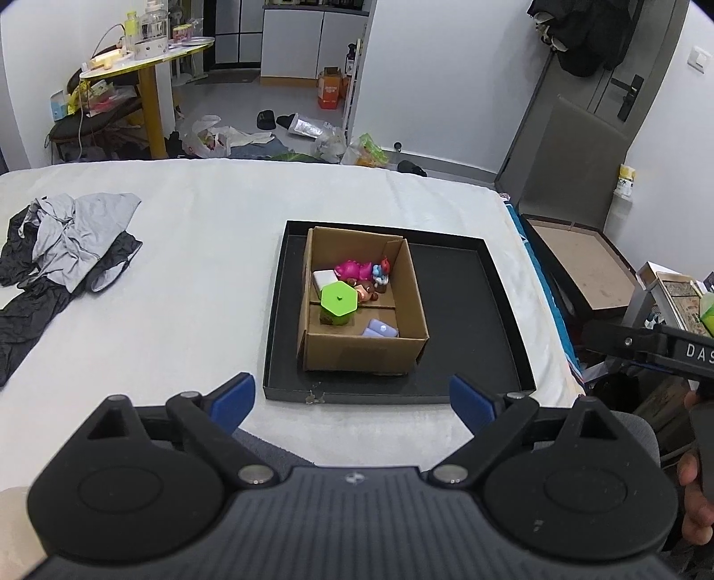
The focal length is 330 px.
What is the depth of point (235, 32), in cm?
228.9
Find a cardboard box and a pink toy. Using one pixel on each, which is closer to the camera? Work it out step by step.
Cardboard box: at (325, 347), depth ~ 40.2 cm
Pink toy: at (350, 271), depth ~ 54.1 cm
Comparison: 40.2 < 54.1
Answer: cardboard box
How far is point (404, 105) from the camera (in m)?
1.51
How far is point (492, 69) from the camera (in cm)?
130.1
